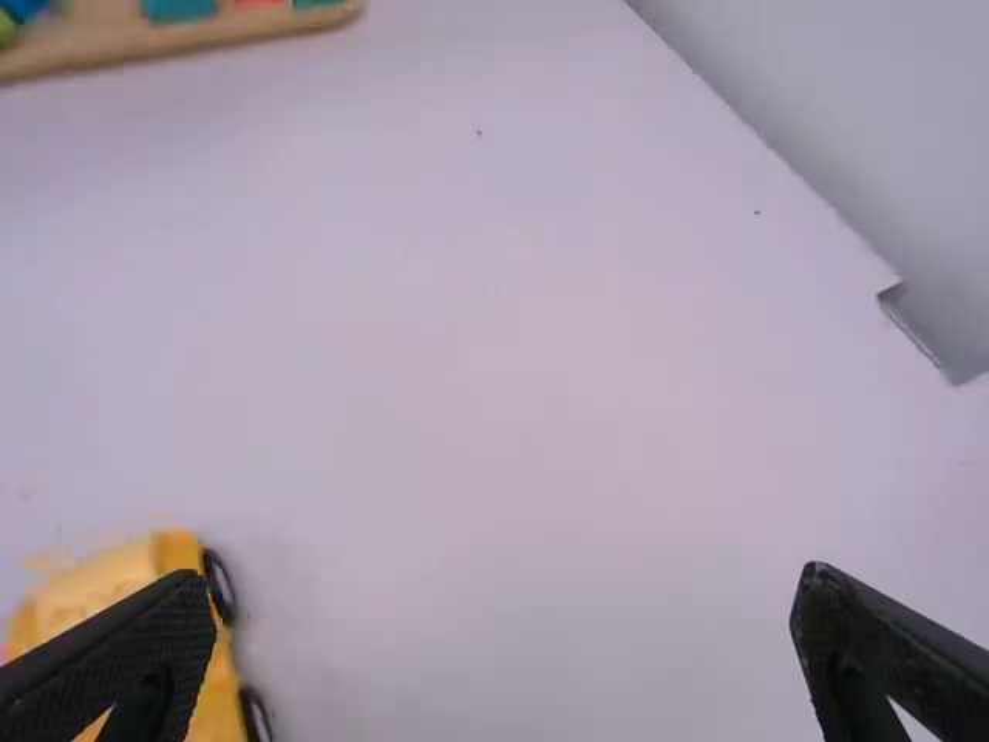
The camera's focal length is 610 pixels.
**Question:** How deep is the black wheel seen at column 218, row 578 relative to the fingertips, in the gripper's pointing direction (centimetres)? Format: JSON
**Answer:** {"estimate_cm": 8.4}

